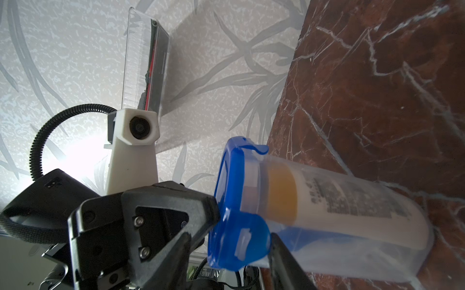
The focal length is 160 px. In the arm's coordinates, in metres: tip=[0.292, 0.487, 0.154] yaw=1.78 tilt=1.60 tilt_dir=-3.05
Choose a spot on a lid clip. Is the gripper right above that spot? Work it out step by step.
Lid clip: at (249, 233)
Spot straight below the gripper: (235, 240)
Offset right in the image ≈ 0.006 m
Offset up in the image ≈ 0.001 m
Image right, in the arm's axes = (cos(yaw), sin(yaw)) = (cos(1.78), sin(1.78)) = (-0.208, 0.978)
Image up, in the arm's axes = (-sin(yaw), cos(yaw)) = (-0.978, -0.208)
Move = offset right × image right + offset up × image up = 0.006 × (-0.208, 0.978) + 0.001 × (-0.978, -0.208) = (-0.002, 0.006) m
Goal = tip + move = (0.292, 0.487) + (-0.002, 0.006) = (0.290, 0.493) m
Length of the move = √((-0.002)² + 0.006²) = 0.006 m
Lined up (within 0.02 m)? 0.006 < 0.02, so yes
